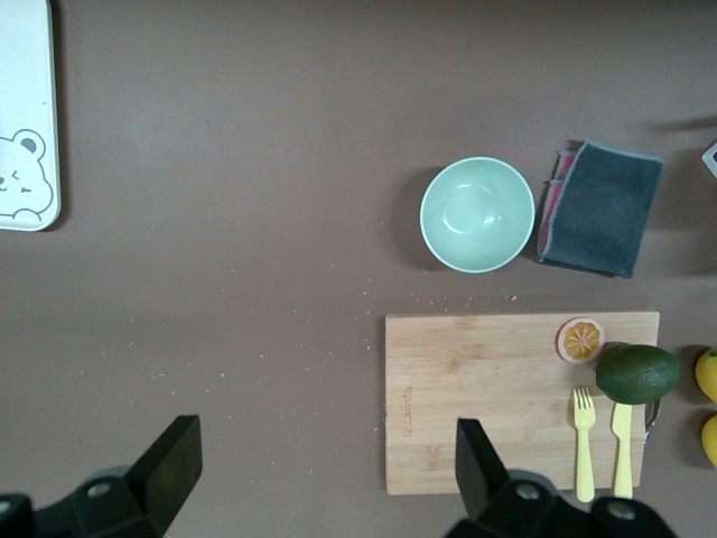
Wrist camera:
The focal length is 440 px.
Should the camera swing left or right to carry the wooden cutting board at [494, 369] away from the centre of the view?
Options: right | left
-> left
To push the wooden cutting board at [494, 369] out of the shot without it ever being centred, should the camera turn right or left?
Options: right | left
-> left
